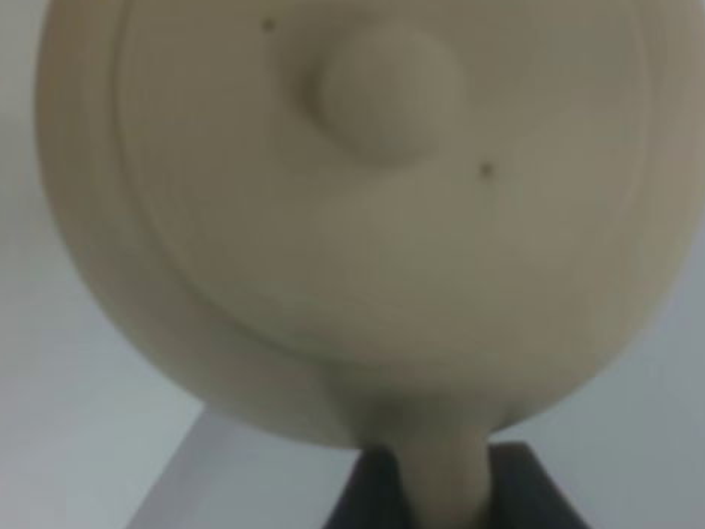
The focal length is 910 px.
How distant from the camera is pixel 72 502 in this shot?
12.53 inches

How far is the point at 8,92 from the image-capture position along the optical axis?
0.21 metres

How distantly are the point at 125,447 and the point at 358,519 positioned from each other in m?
0.25

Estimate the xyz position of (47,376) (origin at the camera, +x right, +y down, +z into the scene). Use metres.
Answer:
(-0.088, 0.032, 0.273)

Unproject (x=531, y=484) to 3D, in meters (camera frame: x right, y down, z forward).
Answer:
(0.020, 0.025, 0.102)

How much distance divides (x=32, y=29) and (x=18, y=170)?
0.04 metres

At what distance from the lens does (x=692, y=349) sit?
0.31m

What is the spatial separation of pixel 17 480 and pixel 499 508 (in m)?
0.23

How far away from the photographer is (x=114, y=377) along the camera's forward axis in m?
0.30

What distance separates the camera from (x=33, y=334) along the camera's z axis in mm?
259

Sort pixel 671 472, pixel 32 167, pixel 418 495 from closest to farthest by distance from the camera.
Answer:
pixel 418 495 → pixel 32 167 → pixel 671 472

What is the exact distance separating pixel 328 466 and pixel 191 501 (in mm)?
57

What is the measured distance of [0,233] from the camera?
9.07 inches

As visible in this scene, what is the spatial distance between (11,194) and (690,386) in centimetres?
22.5

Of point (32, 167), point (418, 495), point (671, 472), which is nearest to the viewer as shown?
point (418, 495)

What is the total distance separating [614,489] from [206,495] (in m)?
0.16

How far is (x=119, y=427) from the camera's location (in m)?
0.32

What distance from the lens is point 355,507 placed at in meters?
0.10

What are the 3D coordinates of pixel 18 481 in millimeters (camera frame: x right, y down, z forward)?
(-101, 66, 289)

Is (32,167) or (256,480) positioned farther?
(256,480)

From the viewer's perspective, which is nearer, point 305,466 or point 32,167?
point 32,167

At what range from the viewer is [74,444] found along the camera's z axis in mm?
302
